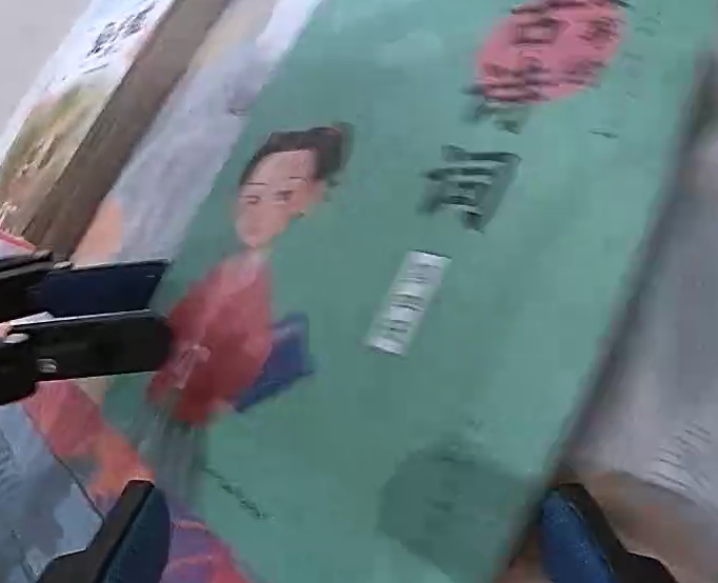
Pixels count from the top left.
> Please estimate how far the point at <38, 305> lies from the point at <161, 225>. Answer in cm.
Approximately 6.6 cm.
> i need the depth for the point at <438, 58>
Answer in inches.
It's about 7.7 in away.
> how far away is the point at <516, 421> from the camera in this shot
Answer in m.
I'd say 0.129 m.
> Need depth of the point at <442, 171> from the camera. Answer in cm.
It's about 17.2 cm away.
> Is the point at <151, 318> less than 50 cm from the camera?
yep
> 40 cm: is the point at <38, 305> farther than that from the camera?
nope
